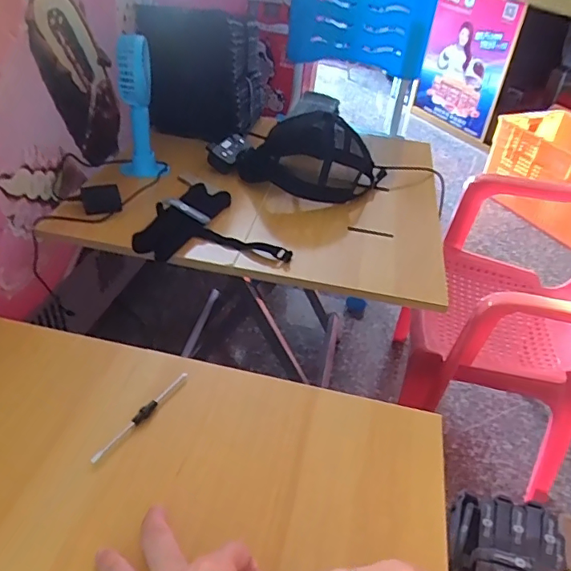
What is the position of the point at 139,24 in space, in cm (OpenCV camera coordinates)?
(-28.2, -50.6, 98.0)

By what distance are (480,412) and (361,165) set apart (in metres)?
0.71

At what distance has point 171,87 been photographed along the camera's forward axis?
3.461 ft

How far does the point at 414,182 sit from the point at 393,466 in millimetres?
706

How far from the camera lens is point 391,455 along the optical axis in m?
0.48

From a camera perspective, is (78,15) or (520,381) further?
(520,381)

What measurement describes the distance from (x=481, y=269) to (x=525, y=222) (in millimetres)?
1364

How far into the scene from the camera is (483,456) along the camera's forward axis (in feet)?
3.79

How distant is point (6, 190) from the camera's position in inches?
27.82

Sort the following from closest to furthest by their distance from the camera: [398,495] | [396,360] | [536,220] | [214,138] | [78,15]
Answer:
[398,495] < [78,15] < [214,138] < [396,360] < [536,220]

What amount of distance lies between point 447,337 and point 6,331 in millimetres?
754

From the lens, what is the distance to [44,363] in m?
0.49

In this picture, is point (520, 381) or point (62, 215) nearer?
point (62, 215)

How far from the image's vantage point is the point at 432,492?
46.3 cm

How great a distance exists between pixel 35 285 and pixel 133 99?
0.34m

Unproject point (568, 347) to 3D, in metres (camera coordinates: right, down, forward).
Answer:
(0.530, 0.116, 0.944)

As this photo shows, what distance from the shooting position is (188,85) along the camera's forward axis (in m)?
1.03

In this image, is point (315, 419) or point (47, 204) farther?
point (47, 204)

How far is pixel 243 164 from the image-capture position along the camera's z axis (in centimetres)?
92.6

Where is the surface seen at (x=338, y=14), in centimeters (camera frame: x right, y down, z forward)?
(13.6, -69.2, 129.2)

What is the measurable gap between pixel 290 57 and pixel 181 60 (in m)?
0.67

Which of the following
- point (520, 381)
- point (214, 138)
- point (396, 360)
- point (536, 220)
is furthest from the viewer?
point (536, 220)

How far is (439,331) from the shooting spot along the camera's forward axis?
980 mm
